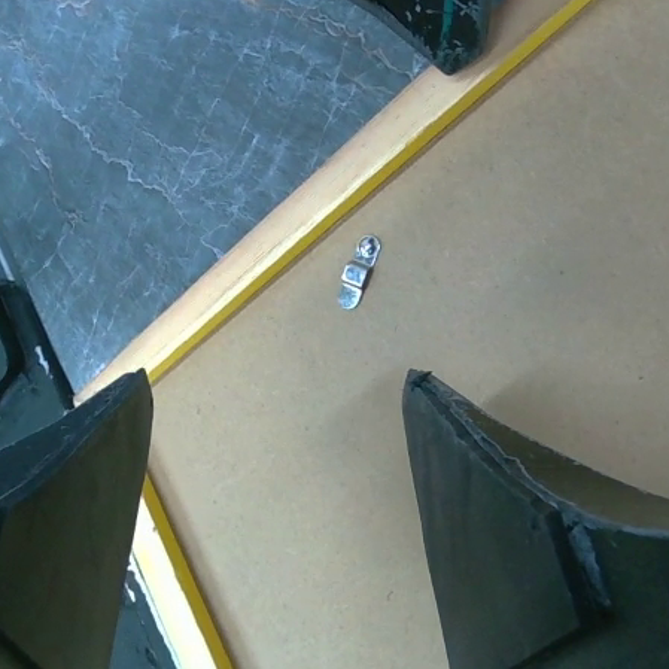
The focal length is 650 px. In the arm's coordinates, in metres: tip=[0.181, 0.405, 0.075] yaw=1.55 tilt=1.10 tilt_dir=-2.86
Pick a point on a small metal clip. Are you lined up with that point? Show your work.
Small metal clip: pixel (358, 267)
Spot straight below the gripper: (371, 388)
Offset right in the picture ≈ -0.003 m
Offset up in the picture ≈ 0.037 m
Picture right, in the arm's axes = (cos(yaw), sin(yaw)) = (cos(1.55), sin(1.55)) = (0.021, 1.000)
Picture up, in the arm's axes = (-sin(yaw), cos(yaw)) = (-1.000, 0.021)
Move = offset right × picture right + offset up × picture up = -0.003 × (0.021, 1.000) + 0.037 × (-1.000, 0.021) = (-0.037, -0.002) m
Target = tip + move = (0.181, 0.405) + (-0.037, -0.002) = (0.144, 0.403) m
Distance to move = √((-0.037)² + (-0.002)²) = 0.037 m
Lined up (within 0.02 m)? 0.037 ≥ 0.02, so no
